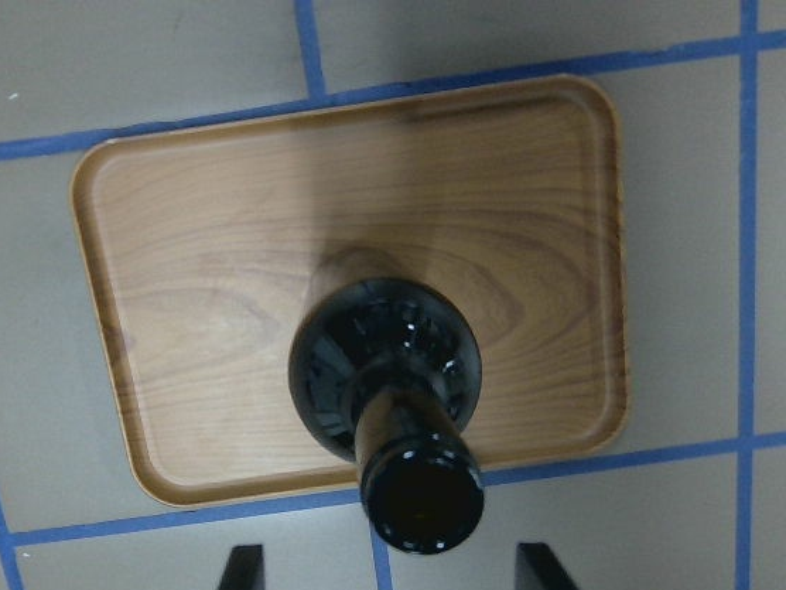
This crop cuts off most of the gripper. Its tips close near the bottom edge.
Tell me whether the jaws would still fall short of the tray located at x=485, y=187 once pushed 10cm along their axis.

yes

Left or right: where is the tray located at x=485, y=187 relative to the jaws?

right

To get the tray located at x=485, y=187 straight ahead of the gripper, up or down in its camera view?

up

